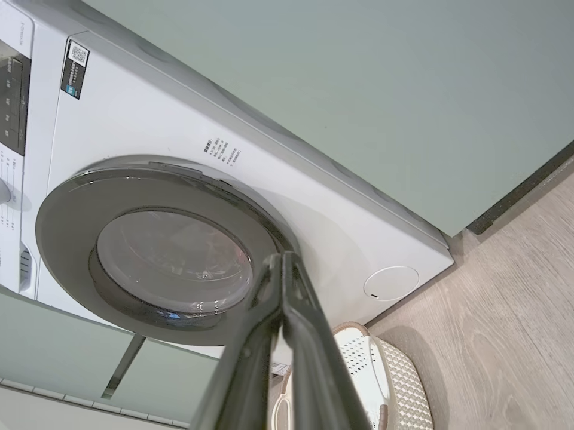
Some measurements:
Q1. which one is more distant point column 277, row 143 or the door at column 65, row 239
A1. The door at column 65, row 239 is deeper.

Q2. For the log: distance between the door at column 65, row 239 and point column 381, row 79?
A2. Around 564 mm, point to point.

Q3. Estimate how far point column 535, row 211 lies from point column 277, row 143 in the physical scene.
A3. It comes to 471 mm.

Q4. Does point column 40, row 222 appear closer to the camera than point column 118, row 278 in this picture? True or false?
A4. true

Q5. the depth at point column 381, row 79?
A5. That's 364 mm.

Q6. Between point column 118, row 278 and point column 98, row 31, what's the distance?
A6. ~451 mm

